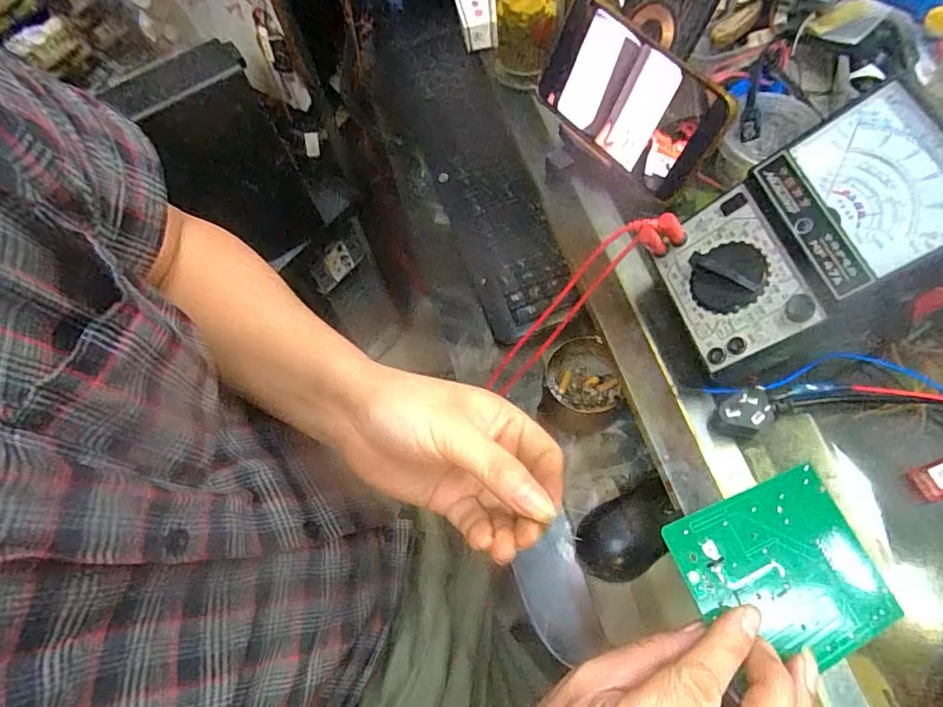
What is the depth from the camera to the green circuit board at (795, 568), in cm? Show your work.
Edges: (729, 497), (836, 665)
Real size across the view ≈ 10.4 cm
Apparent size = √((836 - 729)² + (665 - 497)²) = 199 px
Focal length ≈ 510 px
Distance = focal length · real size / apparent size = 510 · 10.4 / 199 = 26.7 cm
